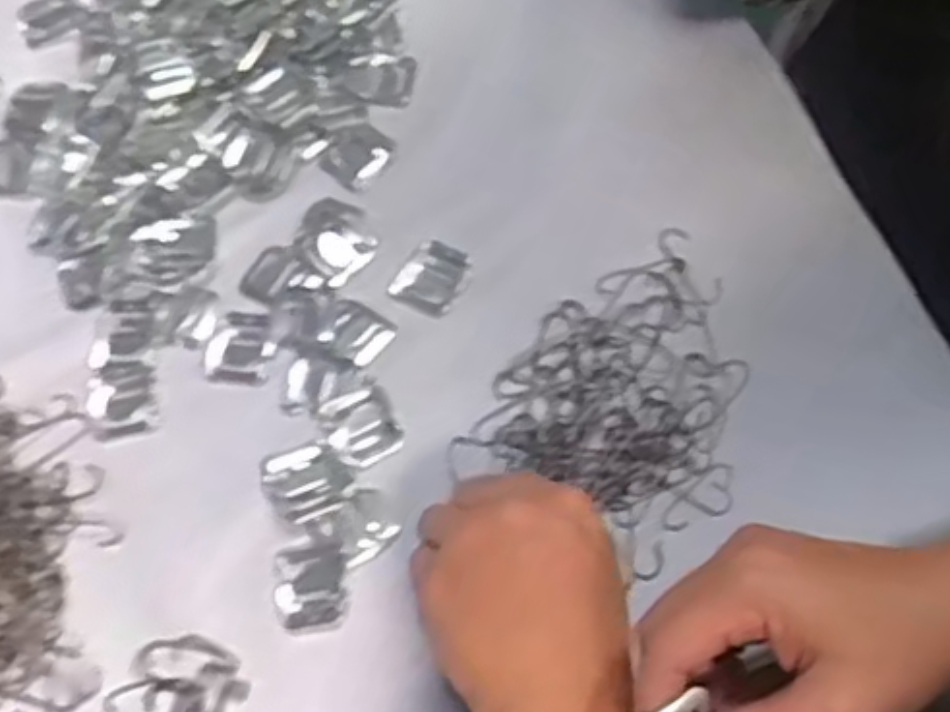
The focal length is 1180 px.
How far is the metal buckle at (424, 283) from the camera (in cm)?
58.5
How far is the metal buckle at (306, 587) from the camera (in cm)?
50.9
